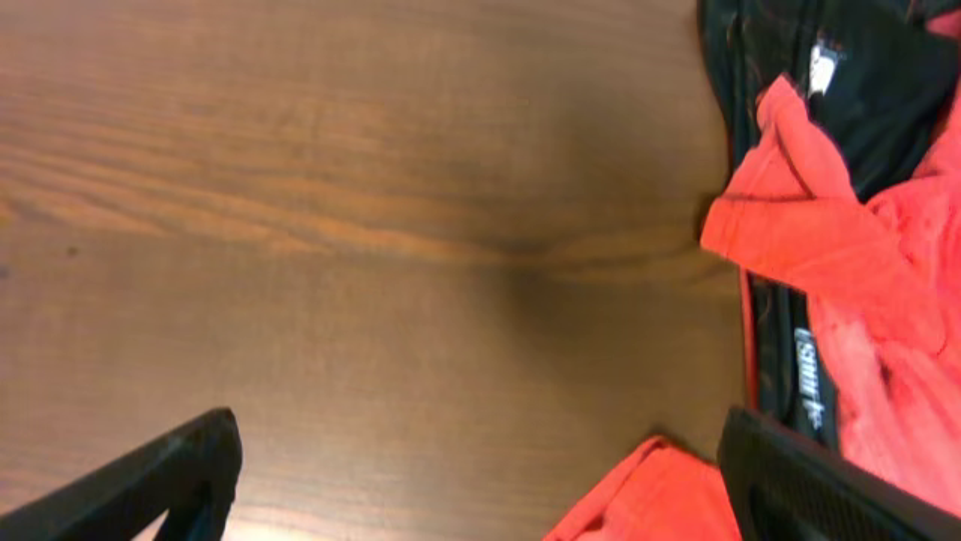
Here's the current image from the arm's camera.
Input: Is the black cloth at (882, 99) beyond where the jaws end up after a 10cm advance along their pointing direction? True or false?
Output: true
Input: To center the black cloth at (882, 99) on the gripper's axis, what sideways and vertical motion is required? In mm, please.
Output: Go 288mm right and 38mm up.
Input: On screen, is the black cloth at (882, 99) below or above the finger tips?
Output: The black cloth at (882, 99) appears above the finger tips in the 2D image.
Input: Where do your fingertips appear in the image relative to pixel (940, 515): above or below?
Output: In the image, the fingertips are above pixel (940, 515).
